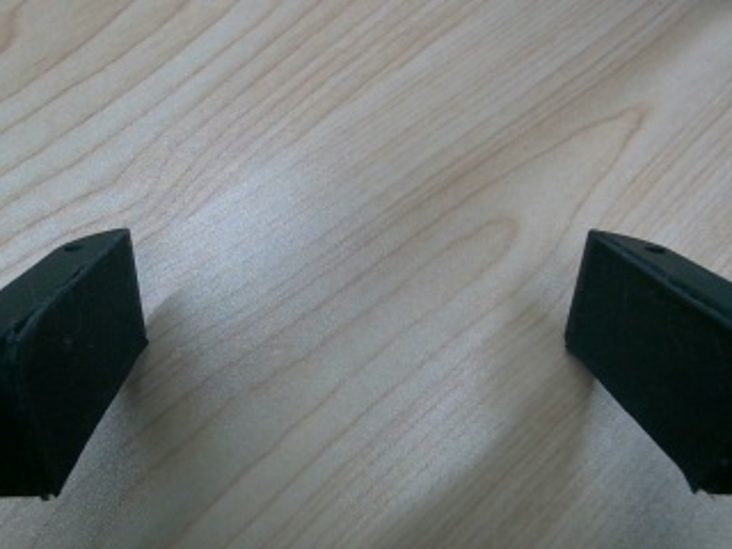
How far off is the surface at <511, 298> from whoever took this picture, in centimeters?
10.6

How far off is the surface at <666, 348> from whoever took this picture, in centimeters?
7.0

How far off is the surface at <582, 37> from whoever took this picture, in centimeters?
13.6

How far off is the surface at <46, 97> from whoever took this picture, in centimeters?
11.5

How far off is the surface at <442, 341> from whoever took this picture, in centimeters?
10.1

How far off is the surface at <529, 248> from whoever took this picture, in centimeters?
11.1

